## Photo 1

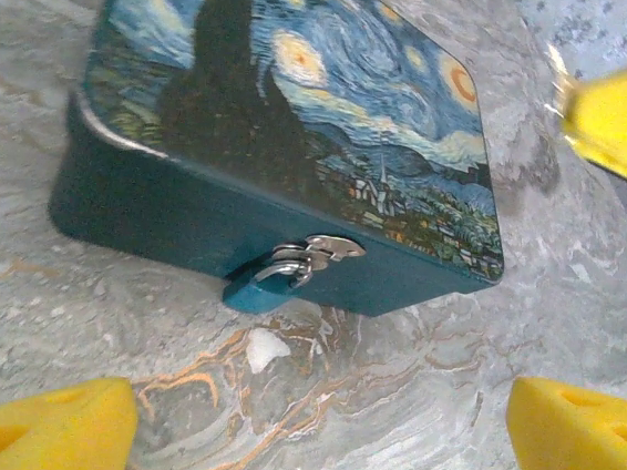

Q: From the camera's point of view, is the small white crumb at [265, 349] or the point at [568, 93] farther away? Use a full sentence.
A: Of the point at [568, 93] and the small white crumb at [265, 349], the more distant from the viewpoint is the small white crumb at [265, 349].
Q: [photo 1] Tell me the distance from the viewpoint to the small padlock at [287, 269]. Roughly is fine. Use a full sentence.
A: The small padlock at [287, 269] appears at a camera distance of 16 cm.
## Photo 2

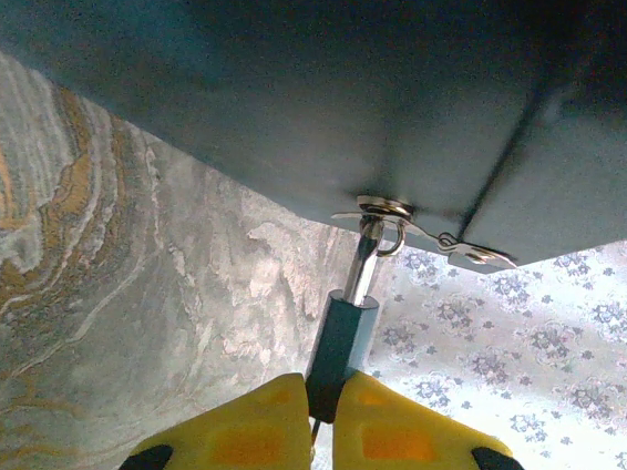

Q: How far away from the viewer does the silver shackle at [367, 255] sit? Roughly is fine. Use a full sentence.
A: The silver shackle at [367, 255] lies at roughly 9 cm from the camera.
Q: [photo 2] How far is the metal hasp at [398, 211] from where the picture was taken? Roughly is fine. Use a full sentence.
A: The distance between the lens and the metal hasp at [398, 211] is 9 cm.
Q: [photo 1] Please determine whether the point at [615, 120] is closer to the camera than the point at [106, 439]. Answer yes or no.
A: no
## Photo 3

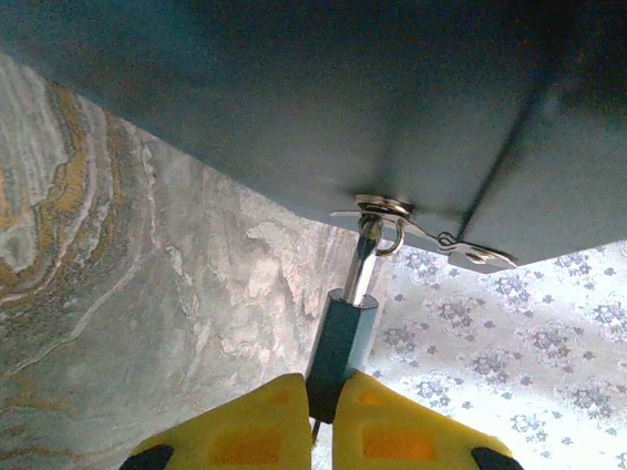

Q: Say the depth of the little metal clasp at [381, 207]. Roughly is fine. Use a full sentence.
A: The range from the camera to the little metal clasp at [381, 207] is 9 cm.
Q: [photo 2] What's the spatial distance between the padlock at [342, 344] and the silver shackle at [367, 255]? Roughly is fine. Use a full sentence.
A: The actual distance between the padlock at [342, 344] and the silver shackle at [367, 255] is close to 2 cm.
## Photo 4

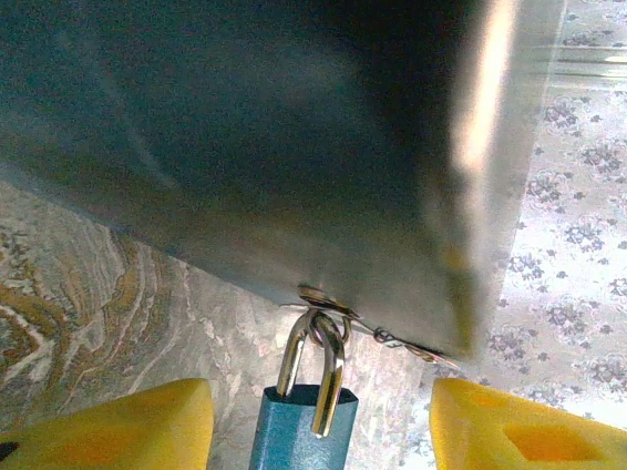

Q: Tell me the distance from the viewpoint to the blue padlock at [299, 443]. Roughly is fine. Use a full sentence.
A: Measured from the camera, the blue padlock at [299, 443] is 10 cm away.
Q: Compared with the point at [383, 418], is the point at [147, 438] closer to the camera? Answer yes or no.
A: yes
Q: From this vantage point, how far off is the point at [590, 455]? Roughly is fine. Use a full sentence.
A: The z-distance from the camera to the point at [590, 455] is 6 cm.
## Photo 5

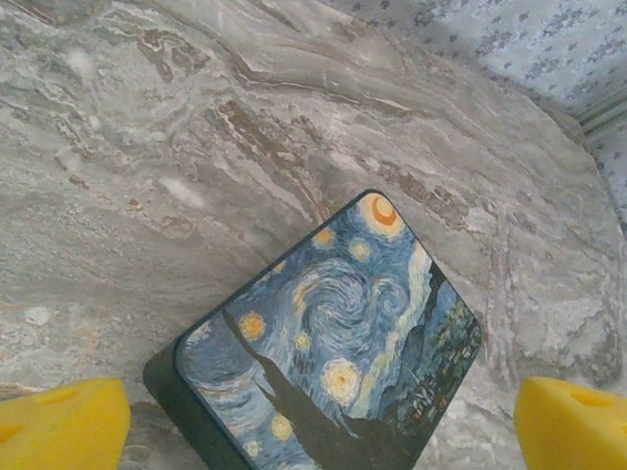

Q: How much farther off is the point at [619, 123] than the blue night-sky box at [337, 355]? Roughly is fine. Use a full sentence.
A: The additional distance from the camera to the point at [619, 123], beyond the blue night-sky box at [337, 355], is 51 cm.
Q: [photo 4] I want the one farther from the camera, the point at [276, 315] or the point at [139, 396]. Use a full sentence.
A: Of the point at [276, 315] and the point at [139, 396], the one sitting further away is the point at [276, 315].
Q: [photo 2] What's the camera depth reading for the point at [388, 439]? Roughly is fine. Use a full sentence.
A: The image puts the point at [388, 439] at a depth of 7 cm.
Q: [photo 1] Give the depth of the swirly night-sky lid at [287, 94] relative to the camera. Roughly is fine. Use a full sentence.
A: The image puts the swirly night-sky lid at [287, 94] at a depth of 14 cm.
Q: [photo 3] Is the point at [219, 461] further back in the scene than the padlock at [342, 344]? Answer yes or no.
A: no
